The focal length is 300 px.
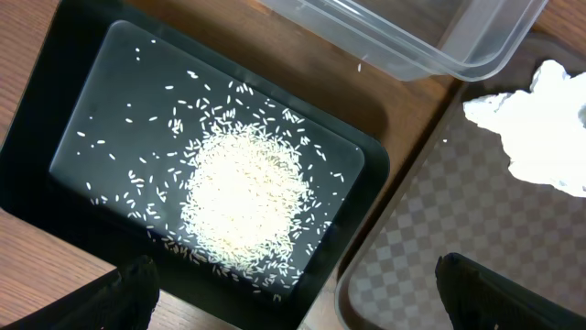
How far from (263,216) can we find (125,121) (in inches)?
5.77

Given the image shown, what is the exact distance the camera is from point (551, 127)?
0.246 meters

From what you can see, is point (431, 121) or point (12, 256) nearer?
point (431, 121)

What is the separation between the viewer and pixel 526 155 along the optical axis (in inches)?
10.01

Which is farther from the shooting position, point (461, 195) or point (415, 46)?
point (461, 195)

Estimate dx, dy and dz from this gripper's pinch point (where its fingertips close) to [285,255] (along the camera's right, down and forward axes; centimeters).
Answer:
(-0.8, 4.9, 17.8)

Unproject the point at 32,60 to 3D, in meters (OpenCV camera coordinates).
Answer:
(-0.228, -0.091, 0.255)

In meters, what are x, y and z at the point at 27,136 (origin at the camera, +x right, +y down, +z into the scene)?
(-0.214, -0.023, 0.235)

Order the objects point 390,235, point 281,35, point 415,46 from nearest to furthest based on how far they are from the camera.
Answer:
point 415,46
point 281,35
point 390,235

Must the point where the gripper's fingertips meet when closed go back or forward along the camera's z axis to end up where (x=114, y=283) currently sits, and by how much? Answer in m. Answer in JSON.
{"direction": "back", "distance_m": 0.021}

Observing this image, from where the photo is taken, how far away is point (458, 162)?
26.2 centimetres

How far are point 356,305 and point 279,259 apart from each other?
0.284 feet

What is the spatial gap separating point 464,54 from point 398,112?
77 millimetres

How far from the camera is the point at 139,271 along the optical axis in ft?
0.281

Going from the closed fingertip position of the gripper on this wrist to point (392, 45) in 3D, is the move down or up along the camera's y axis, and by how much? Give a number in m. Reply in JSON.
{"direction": "up", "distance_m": 0.103}

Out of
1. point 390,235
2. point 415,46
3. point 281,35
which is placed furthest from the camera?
point 390,235

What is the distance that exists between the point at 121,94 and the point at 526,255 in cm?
39.2

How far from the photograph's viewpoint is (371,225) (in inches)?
10.68

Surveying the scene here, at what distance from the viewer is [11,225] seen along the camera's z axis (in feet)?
0.907

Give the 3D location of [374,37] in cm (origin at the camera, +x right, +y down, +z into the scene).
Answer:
(4.6, -7.5, 17.3)

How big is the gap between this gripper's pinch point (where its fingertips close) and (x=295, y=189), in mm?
168

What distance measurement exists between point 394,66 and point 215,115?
0.152m

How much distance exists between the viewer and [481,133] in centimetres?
25.8

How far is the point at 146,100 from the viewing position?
0.256m

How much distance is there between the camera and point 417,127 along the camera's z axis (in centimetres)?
25.9

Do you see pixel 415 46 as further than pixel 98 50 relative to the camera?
No

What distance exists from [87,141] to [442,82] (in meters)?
0.315
